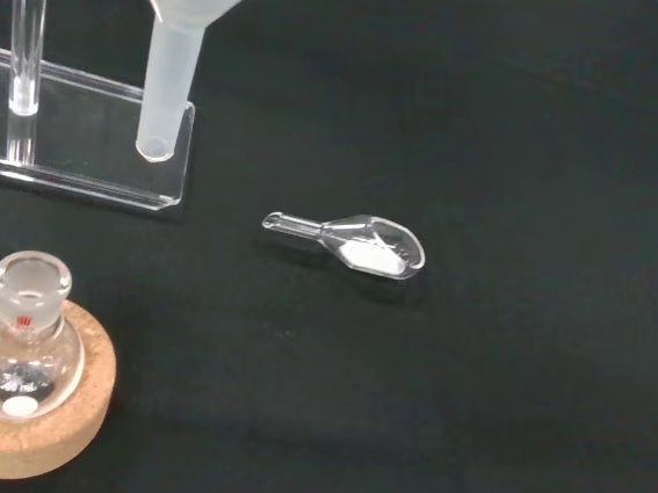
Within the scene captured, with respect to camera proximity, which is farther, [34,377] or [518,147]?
[518,147]

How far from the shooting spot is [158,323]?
373 millimetres

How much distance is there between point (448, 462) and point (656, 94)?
22.17 inches

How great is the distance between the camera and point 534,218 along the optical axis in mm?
555

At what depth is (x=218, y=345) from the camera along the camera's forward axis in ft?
1.243

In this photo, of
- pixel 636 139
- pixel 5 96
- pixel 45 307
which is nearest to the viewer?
pixel 45 307

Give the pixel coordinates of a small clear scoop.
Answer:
[354,239]

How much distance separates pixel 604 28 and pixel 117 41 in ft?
1.924

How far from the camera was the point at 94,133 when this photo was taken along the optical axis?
17.18 inches

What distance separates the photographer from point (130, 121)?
1.493ft

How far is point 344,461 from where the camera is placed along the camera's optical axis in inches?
14.27

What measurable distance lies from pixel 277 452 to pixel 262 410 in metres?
0.024

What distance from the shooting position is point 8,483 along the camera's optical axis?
299 millimetres

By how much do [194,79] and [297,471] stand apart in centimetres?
29.4

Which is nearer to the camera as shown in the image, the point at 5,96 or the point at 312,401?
the point at 312,401

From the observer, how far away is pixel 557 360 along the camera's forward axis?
46.7cm

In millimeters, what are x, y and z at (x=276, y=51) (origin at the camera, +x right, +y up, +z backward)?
(-42, 157, -571)

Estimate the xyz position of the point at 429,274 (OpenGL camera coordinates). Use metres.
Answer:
(0.067, -0.019, -0.473)
